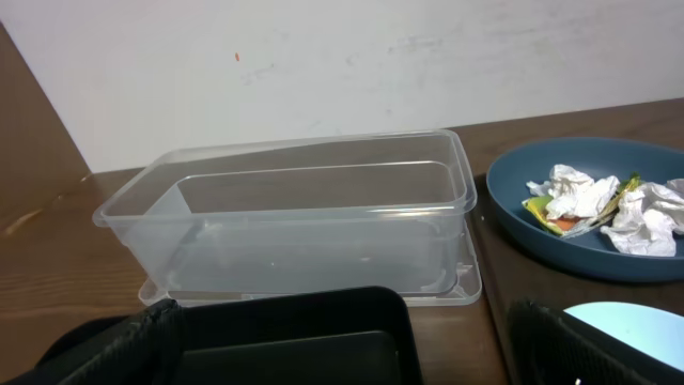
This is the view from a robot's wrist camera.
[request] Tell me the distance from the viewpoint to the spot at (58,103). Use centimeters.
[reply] 60.3 cm
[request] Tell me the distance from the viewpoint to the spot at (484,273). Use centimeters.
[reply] 30.9 cm
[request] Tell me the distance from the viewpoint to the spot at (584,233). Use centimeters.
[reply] 32.7 cm
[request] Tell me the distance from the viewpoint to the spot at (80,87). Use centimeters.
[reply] 58.7 cm
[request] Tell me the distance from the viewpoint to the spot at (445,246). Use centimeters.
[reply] 26.2 cm
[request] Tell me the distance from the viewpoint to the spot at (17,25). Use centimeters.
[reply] 54.1 cm
